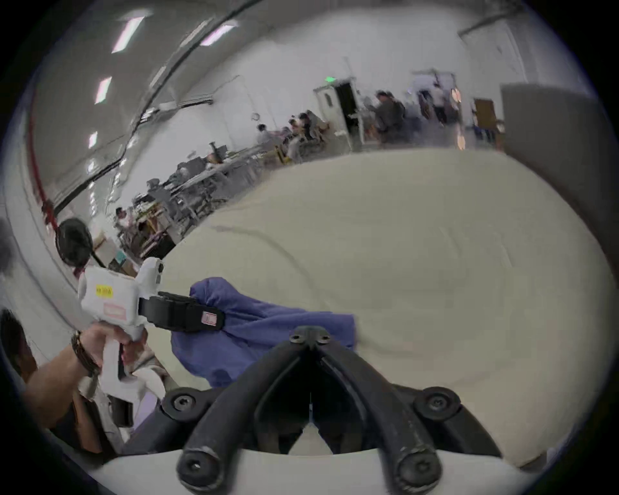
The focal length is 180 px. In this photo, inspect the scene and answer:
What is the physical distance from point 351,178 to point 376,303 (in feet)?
2.156

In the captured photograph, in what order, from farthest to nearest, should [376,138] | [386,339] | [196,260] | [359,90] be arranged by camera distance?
[359,90] > [376,138] > [196,260] > [386,339]

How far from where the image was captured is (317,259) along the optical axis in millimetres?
430

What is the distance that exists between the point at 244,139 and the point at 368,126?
5.942 metres

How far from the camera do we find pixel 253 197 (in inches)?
40.33

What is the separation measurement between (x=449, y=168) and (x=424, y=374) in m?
0.858

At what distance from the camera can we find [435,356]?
0.620 ft

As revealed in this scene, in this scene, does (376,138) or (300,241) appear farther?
(376,138)

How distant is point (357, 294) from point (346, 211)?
31.7 cm

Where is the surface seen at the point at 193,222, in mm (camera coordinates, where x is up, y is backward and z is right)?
(389, -2491, -1809)

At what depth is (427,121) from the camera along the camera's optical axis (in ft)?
13.867

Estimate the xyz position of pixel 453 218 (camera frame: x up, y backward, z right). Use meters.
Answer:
(0.077, -0.387, 0.383)

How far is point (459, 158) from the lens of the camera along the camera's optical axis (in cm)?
70.6

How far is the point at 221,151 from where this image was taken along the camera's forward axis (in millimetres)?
2280

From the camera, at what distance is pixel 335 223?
530mm

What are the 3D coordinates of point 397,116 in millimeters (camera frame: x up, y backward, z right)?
(2790, -2958, 1885)

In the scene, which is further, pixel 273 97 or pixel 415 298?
pixel 273 97

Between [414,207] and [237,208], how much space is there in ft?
2.856

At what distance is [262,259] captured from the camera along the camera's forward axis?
0.493 meters

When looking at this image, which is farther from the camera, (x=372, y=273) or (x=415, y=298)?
(x=372, y=273)

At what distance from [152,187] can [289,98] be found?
6050mm

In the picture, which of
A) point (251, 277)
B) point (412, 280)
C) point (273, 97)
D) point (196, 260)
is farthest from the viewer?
point (273, 97)

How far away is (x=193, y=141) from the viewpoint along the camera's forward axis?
7599 mm
